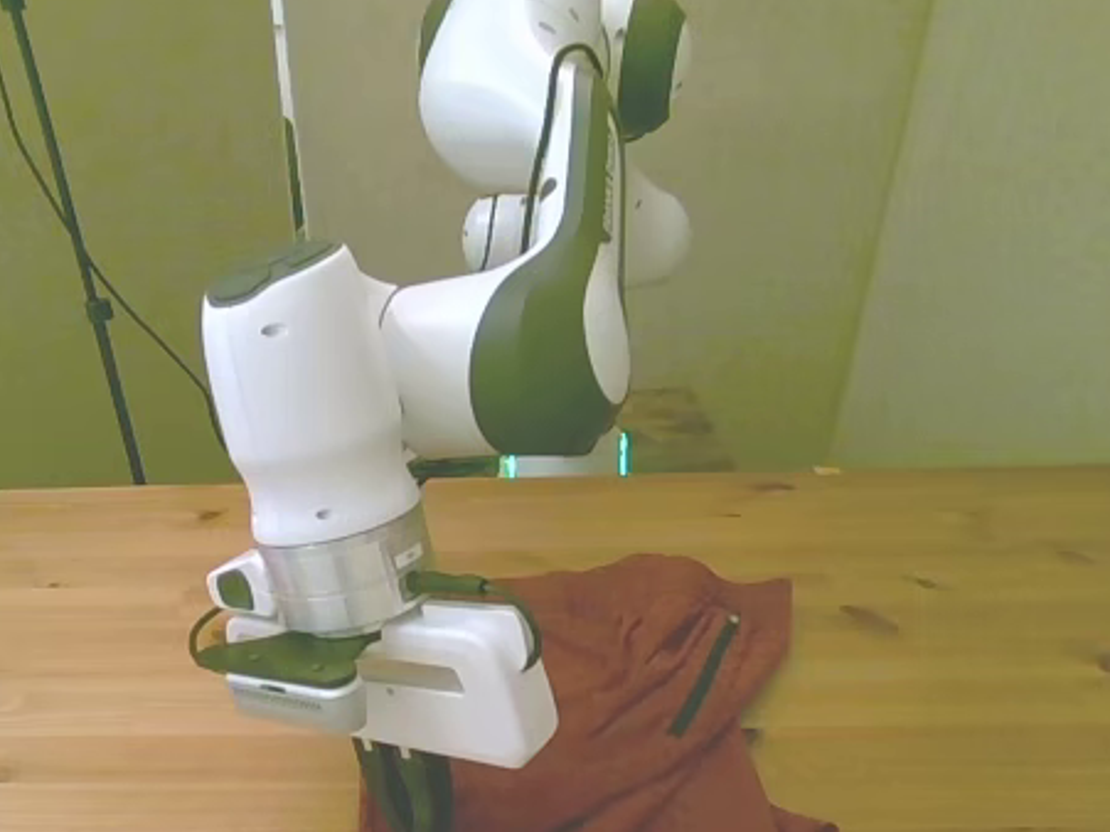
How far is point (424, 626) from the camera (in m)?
0.469
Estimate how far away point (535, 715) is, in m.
0.470
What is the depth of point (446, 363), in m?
0.481
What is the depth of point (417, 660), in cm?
48.3
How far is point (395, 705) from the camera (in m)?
0.503
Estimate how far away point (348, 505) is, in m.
0.457
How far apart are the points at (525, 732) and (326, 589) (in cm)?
11.7
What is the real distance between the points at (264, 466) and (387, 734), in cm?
16.1
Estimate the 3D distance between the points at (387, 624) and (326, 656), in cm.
5.9
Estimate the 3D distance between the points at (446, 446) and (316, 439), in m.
0.094
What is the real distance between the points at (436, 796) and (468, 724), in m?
0.098
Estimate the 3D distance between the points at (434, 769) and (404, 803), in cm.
2.5
